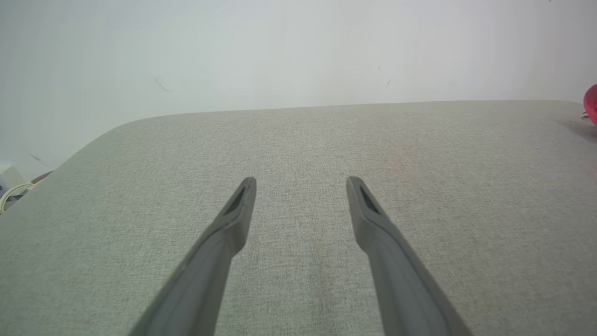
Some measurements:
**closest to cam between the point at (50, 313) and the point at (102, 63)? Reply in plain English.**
The point at (50, 313) is nearer the lens.

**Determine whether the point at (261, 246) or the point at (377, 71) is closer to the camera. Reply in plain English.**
The point at (261, 246) is closest.

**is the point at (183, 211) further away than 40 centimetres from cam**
No

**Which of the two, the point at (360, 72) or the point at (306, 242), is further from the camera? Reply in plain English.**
It's the point at (360, 72).

